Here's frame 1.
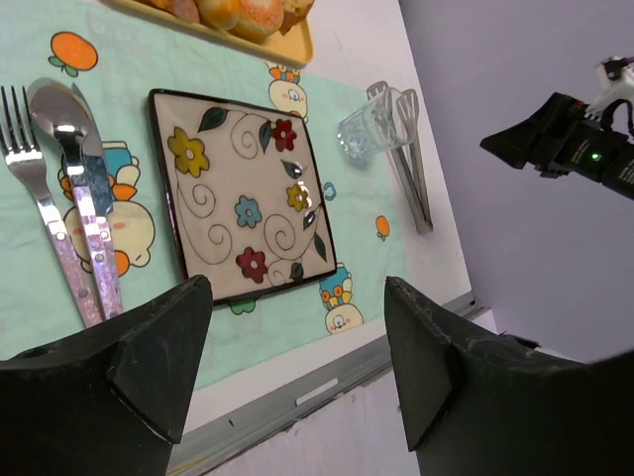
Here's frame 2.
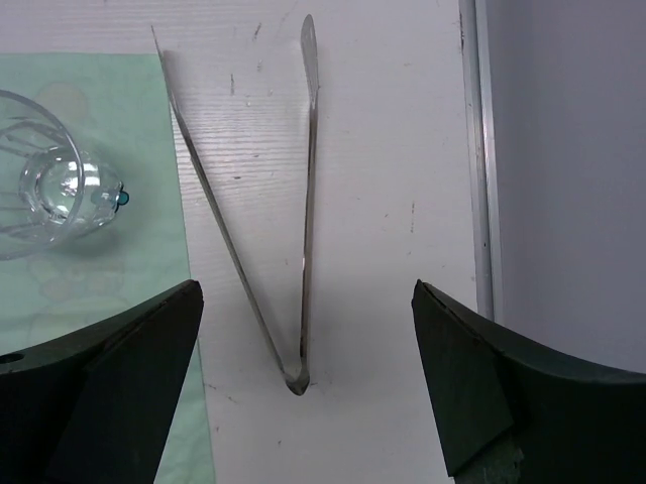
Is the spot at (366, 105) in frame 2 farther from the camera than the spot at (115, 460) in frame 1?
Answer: yes
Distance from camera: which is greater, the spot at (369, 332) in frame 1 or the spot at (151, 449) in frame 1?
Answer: the spot at (369, 332) in frame 1
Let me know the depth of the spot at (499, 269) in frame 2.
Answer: 35 cm
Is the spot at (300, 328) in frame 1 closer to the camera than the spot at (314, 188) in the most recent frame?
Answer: no
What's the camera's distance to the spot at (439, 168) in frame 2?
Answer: 33 cm
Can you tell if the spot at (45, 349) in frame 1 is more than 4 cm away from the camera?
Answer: yes
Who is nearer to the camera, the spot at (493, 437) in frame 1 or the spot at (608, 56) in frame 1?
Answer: the spot at (493, 437) in frame 1
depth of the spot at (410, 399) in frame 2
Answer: 33 cm
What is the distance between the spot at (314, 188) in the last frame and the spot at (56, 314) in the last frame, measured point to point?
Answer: 21 cm
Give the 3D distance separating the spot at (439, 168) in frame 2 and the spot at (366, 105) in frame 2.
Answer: 8 cm
